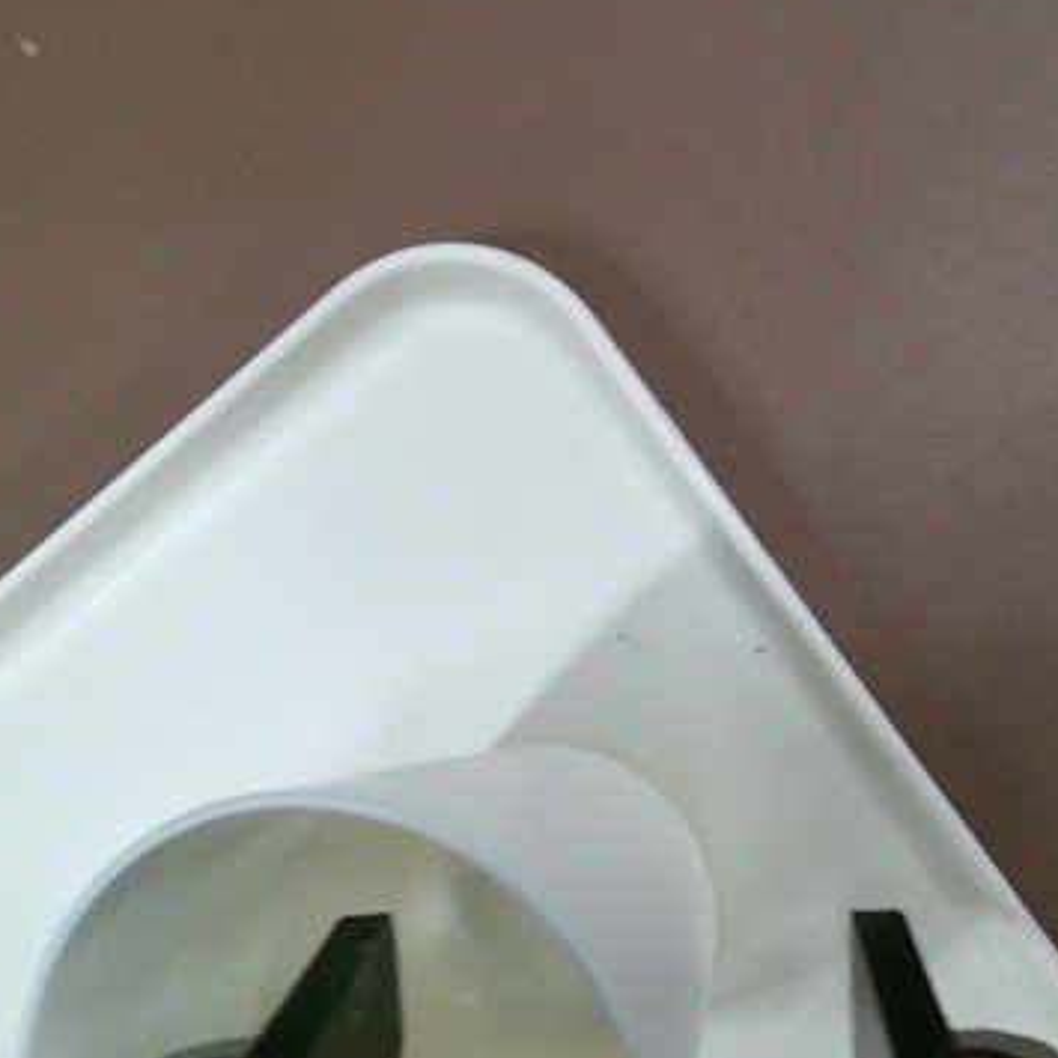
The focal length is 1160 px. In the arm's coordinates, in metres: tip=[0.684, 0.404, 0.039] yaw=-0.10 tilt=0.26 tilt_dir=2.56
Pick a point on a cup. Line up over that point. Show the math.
Cup: pixel (540, 877)
Spot straight below the gripper: (684, 878)
Gap right in the picture: about -0.001 m
Gap up in the picture: about 0.020 m
Picture right, in the arm's axes = (cos(yaw), sin(yaw)) = (cos(-0.10), sin(-0.10)) = (0.995, -0.100)
Picture up, in the arm's axes = (-sin(yaw), cos(yaw)) = (0.100, 0.995)
Move = gap right * picture right + gap up * picture up = -0.001 * (0.995, -0.100) + 0.020 * (0.100, 0.995) = (0.001, 0.020) m
New position = tip + move = (0.684, 0.404) + (0.001, 0.020) = (0.685, 0.424) m
Distance to move = sqrt(0.001^2 + 0.020^2) = 0.02002 m
Lined up before moving (within 0.02 m)? 0.02002 >= 0.02, so no
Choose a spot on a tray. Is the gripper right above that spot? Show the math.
Tray: pixel (433, 534)
Spot straight below the gripper: (684, 878)
Gap right in the picture: about -0.045 m
Gap up in the picture: about 0.061 m
Picture right, in the arm's axes = (cos(yaw), sin(yaw)) = (cos(-0.10), sin(-0.10)) = (0.995, -0.100)
Picture up, in the arm's axes = (-sin(yaw), cos(yaw)) = (0.100, 0.995)
Move = gap right * picture right + gap up * picture up = -0.045 * (0.995, -0.100) + 0.061 * (0.100, 0.995) = (-0.039, 0.065) m
New position = tip + move = (0.684, 0.404) + (-0.039, 0.065) = (0.645, 0.469) m
Distance to move = sqrt((-0.039)^2 + 0.065^2) = 0.076 m
Lined up (within 0.02 m)? 0.076 >= 0.02, so no
